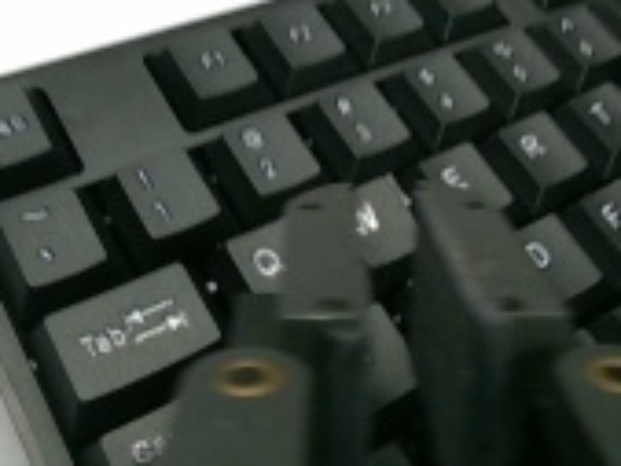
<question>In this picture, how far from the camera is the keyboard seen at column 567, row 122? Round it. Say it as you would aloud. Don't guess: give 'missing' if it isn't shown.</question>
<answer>Sixteen centimetres</answer>
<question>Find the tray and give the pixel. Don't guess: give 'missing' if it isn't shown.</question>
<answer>missing</answer>
